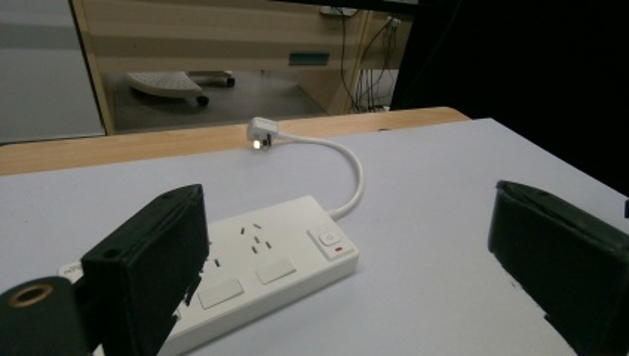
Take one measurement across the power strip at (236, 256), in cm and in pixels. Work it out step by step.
Physical size ≈ 8.7 cm
Endpoints: (220, 222), (264, 314)
Apparent size = √((264 - 220)² + (314 - 222)²) = 102 px
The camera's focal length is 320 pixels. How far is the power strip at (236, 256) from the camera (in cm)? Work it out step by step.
Depth = focal length × physical size / apparent size = 320 × 8.7 / 102 = 27.3 cm
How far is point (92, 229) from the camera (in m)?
0.284
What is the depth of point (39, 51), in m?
1.078
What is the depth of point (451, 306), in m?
0.283
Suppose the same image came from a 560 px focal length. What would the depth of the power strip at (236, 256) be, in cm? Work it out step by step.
Depth = focal length × physical size / apparent size = 560 × 8.7 / 102 = 47.8 cm
